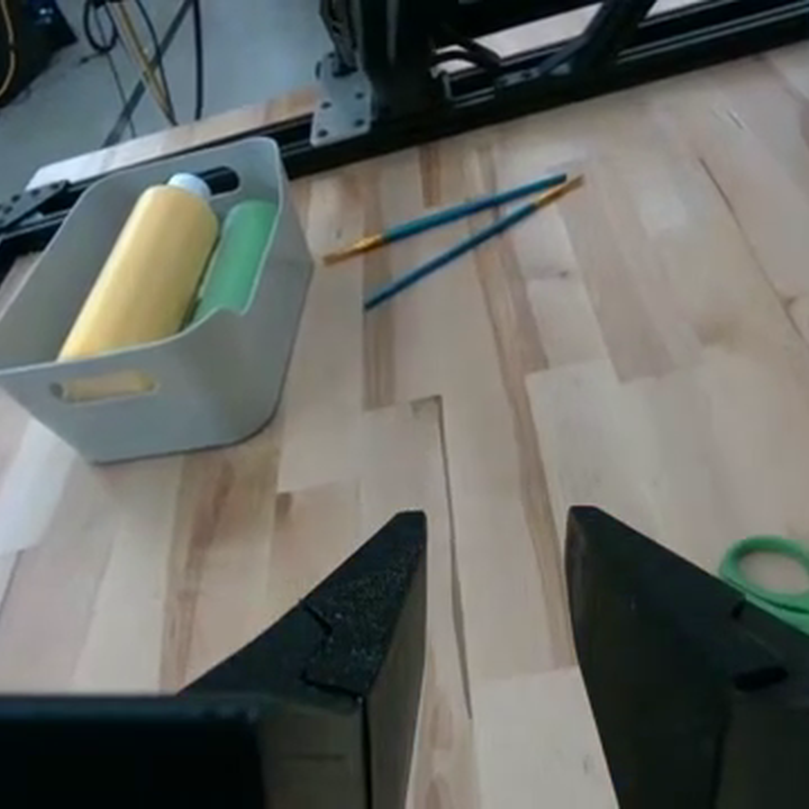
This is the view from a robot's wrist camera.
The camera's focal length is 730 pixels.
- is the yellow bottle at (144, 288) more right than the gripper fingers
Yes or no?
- no
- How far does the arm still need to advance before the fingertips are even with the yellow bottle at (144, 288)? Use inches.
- 11.3 in
